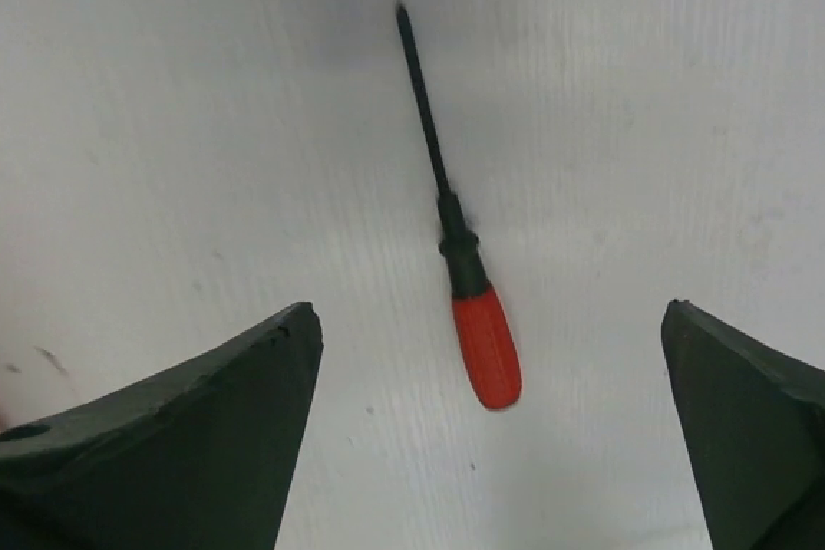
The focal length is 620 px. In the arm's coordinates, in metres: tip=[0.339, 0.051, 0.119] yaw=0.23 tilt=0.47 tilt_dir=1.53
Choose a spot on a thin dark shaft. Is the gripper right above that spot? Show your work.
Thin dark shaft: at (402, 15)
Spot straight below the gripper: (461, 170)
Error right in the picture ≈ -0.018 m
Error up in the picture ≈ 0.059 m
Picture right, in the arm's axes = (cos(yaw), sin(yaw)) = (cos(0.23), sin(0.23)) = (0.974, 0.228)
Picture up, in the arm's axes = (-sin(yaw), cos(yaw)) = (-0.228, 0.974)
Move = error right × picture right + error up × picture up = -0.018 × (0.974, 0.228) + 0.059 × (-0.228, 0.974) = (-0.031, 0.053) m
Goal = tip + move = (0.339, 0.051) + (-0.031, 0.053) = (0.308, 0.104) m
Distance to move = √((-0.031)² + 0.053²) = 0.061 m
Lined up (within 0.02 m)? 0.061 ≥ 0.02, so no
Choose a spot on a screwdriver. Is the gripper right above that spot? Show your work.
Screwdriver: at (487, 343)
Spot straight below the gripper: (461, 170)
Error right in the picture ≈ 0.007 m
Error up in the picture ≈ -0.070 m
Picture right, in the arm's axes = (cos(yaw), sin(yaw)) = (cos(0.23), sin(0.23)) = (0.974, 0.228)
Picture up, in the arm's axes = (-sin(yaw), cos(yaw)) = (-0.228, 0.974)
Move = error right × picture right + error up × picture up = 0.007 × (0.974, 0.228) + (-0.070) × (-0.228, 0.974) = (0.023, -0.067) m
Goal = tip + move = (0.339, 0.051) + (0.023, -0.067) = (0.362, -0.016) m
Distance to move = √(0.023² + (-0.067)²) = 0.071 m
Lined up (within 0.02 m)? 0.071 ≥ 0.02, so no
